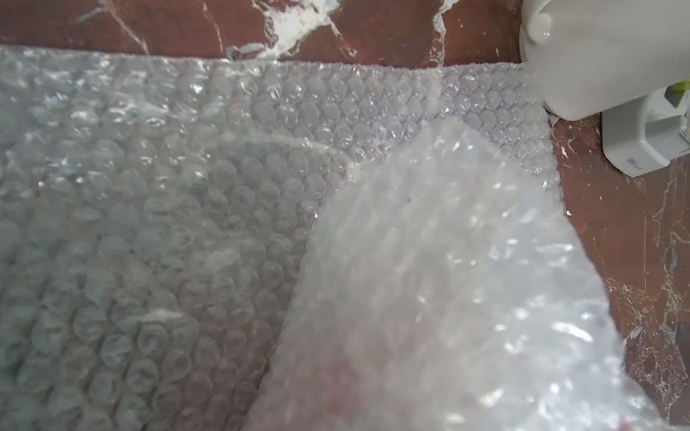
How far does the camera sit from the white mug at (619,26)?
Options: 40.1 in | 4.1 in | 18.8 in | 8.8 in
8.8 in
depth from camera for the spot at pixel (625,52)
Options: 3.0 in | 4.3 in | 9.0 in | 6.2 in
9.0 in
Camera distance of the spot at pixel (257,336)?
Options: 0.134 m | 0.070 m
0.134 m
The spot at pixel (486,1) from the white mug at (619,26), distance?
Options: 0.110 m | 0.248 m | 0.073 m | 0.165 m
0.073 m
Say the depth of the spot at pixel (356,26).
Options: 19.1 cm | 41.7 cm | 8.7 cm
19.1 cm
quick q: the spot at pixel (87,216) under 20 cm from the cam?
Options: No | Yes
Yes
